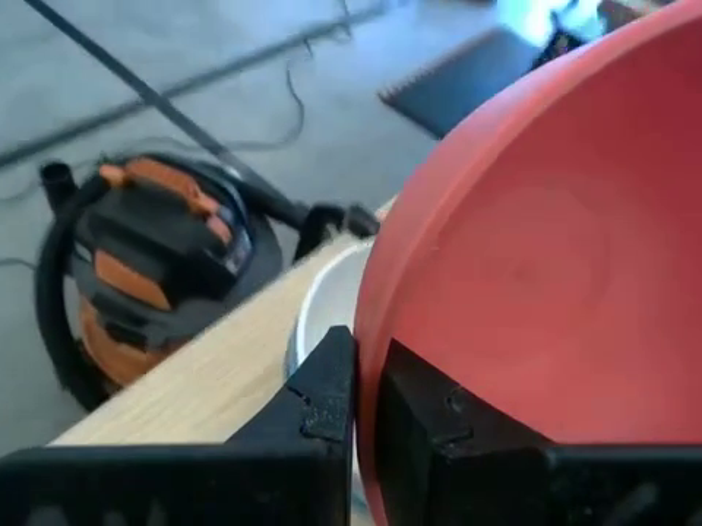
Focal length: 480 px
* **the surface at column 593, row 300 distance to camera:** 0.155m
* **line length the surface at column 25, row 190 to the surface at column 138, row 387:** 1.638m
* **range to the surface at column 192, row 24:** 2.448m
* **camera-nearest of the surface at column 263, row 180 and the surface at column 389, row 351:** The surface at column 389, row 351
